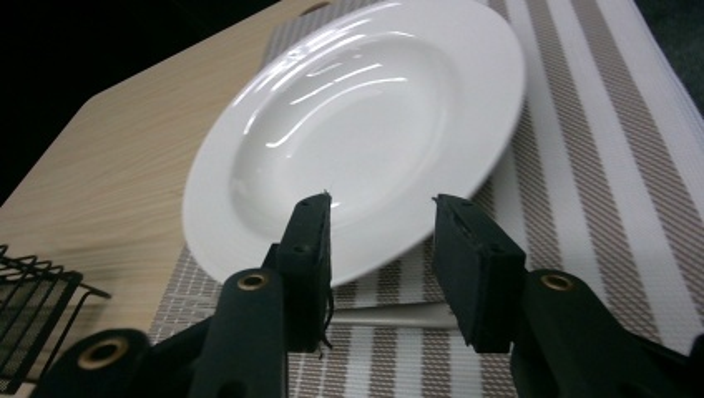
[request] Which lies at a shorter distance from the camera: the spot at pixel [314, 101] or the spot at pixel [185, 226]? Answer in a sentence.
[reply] The spot at pixel [185, 226] is closer.
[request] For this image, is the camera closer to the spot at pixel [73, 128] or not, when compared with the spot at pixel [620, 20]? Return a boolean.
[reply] False
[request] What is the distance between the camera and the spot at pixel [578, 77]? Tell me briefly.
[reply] Somewhere near 7.3 in.
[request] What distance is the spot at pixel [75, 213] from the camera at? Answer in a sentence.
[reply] The spot at pixel [75, 213] sits about 16.0 in away.
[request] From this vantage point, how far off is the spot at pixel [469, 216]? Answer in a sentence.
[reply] That's 3.4 in.
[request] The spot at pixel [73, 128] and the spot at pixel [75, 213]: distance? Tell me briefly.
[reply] 12.0 in
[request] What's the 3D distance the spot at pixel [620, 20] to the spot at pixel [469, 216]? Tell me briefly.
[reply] Best guess: 7.3 in.
